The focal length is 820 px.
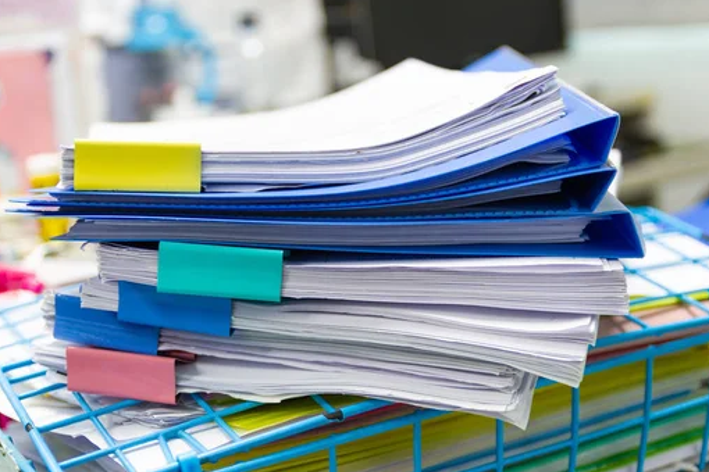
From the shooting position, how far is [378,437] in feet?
1.66

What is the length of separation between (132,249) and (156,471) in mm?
141

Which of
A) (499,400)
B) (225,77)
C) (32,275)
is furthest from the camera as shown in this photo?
(225,77)

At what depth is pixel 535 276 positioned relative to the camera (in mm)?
466

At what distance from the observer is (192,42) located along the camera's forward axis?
6.71 ft

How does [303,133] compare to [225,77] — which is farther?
[225,77]

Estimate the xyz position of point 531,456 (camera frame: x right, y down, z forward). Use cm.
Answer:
(12, 14, 53)

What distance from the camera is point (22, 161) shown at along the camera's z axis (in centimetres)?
156

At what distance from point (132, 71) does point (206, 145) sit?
158 cm

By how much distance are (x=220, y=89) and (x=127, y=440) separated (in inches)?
68.1

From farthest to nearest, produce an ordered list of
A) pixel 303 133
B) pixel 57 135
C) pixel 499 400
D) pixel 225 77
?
pixel 225 77, pixel 57 135, pixel 303 133, pixel 499 400

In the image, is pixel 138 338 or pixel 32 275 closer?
pixel 138 338

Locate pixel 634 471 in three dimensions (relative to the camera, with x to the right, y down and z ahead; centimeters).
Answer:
(20, 17, 58)

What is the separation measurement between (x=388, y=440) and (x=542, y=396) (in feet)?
0.39

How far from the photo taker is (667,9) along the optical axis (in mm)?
2350

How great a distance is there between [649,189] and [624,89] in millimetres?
476

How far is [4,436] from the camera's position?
50 centimetres

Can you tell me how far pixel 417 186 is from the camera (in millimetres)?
474

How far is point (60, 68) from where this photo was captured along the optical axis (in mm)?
1628

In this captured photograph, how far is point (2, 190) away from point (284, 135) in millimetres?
1124

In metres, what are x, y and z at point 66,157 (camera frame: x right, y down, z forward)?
(-0.17, -0.05, 0.49)

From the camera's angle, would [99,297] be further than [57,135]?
No

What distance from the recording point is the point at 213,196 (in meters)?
0.48
